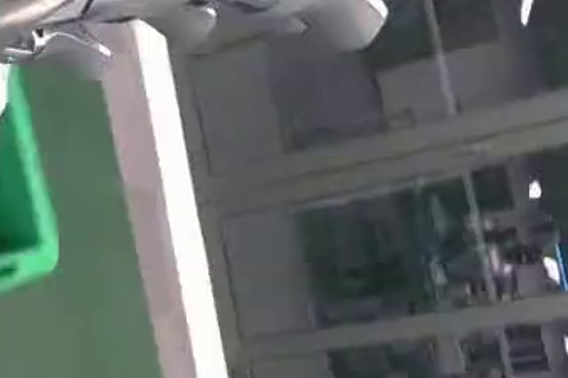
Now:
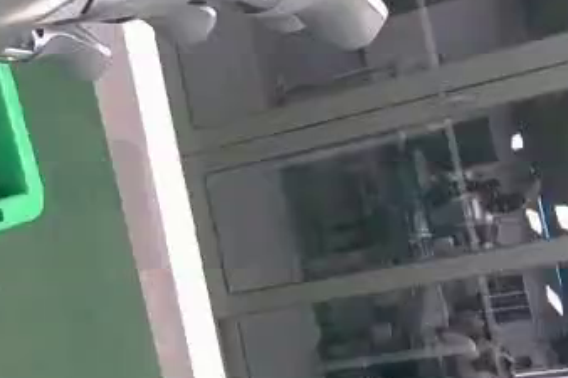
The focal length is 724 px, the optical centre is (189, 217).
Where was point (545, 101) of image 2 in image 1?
[562, 152]
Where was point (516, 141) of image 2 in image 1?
[534, 190]
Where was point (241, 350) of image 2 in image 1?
out of view
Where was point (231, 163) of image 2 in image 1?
[246, 207]
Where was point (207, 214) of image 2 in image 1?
[222, 257]
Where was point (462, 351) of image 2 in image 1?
out of view
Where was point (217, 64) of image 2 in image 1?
[233, 110]
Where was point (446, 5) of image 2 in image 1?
[463, 54]
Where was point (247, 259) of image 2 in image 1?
[261, 304]
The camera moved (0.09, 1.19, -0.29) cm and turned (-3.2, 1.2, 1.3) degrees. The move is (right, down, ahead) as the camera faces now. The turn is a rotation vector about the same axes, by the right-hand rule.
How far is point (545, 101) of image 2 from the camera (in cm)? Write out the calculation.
Match in image 1: (562, 152)
Lens distortion: small
Corrected for the turn = (562, 152) rotated by (3.2, -1.2, -1.3) degrees = (543, 104)
Disparity in y = 104 − 101 = 3 px, too small to triangulate
Depth ≈ 257.7 cm
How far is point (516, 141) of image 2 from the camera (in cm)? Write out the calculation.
Match in image 1: (534, 190)
Lens distortion: small
Corrected for the turn = (534, 190) rotated by (3.2, -1.2, -1.3) degrees = (516, 142)
Disparity in y = 142 − 141 = 1 px, too small to triangulate
Depth ≈ 260.8 cm
